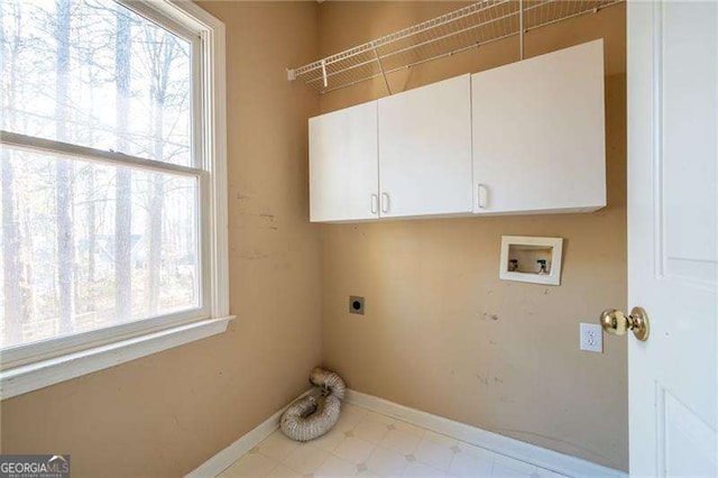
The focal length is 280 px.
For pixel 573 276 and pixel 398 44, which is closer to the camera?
pixel 573 276

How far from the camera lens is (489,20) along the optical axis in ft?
4.49

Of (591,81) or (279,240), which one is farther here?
(279,240)

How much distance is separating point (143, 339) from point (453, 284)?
146cm

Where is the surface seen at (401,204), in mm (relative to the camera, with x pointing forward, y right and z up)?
(1378, 205, 166)

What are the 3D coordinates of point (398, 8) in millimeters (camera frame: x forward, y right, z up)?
(1692, 238, 1378)

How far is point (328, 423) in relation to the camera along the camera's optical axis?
5.32ft

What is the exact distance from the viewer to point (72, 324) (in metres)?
0.99

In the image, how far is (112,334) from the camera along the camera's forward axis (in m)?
1.07

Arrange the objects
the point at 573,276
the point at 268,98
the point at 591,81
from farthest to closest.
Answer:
the point at 268,98, the point at 573,276, the point at 591,81

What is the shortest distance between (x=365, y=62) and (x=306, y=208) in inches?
37.8

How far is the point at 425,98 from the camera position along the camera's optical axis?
1317mm

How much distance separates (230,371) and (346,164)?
4.05 ft

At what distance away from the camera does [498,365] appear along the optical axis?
1489 mm

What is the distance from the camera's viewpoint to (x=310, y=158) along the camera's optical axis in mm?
1658

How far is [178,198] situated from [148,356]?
0.67 meters

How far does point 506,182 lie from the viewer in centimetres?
116

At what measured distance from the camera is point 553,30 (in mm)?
1336

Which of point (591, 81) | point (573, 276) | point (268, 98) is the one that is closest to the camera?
point (591, 81)

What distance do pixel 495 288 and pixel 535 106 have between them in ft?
2.84

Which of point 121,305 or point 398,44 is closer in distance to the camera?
point 121,305

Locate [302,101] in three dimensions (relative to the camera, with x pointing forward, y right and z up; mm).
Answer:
(1859, -372, 902)

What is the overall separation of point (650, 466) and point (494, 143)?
1052 mm
